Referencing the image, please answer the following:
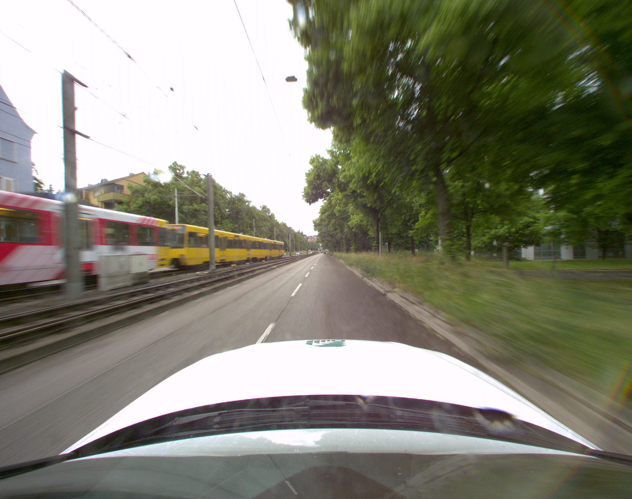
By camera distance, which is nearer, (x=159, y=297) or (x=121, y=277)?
(x=159, y=297)

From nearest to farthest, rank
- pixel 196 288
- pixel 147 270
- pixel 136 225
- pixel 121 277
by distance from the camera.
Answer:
pixel 196 288, pixel 121 277, pixel 147 270, pixel 136 225

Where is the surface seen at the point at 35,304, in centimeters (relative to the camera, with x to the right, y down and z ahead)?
(-813, 159, 723)

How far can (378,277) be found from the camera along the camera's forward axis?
1076 cm

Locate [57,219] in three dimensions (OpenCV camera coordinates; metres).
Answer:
(-11.88, -1.36, 11.41)

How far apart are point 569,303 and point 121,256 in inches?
539

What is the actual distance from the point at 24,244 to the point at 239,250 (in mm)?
19138

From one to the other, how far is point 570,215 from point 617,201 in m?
10.1

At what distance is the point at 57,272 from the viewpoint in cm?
941

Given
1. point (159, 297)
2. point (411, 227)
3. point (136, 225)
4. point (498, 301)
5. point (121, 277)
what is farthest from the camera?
point (411, 227)

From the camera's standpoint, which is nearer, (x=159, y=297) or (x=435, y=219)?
(x=159, y=297)

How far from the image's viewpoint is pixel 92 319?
209 inches

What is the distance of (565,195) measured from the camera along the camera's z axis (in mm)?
9903

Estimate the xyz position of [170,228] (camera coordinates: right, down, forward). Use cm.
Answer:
(-944, -132, 1588)

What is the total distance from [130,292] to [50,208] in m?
4.75

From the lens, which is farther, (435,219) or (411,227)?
(411,227)

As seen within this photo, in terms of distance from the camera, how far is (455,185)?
13.0 metres

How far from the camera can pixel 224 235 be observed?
23860 mm

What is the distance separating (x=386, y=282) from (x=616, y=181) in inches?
414

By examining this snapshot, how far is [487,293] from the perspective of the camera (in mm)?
3605

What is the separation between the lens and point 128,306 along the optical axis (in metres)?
6.45

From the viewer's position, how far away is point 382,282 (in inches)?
391

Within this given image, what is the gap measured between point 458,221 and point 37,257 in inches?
955
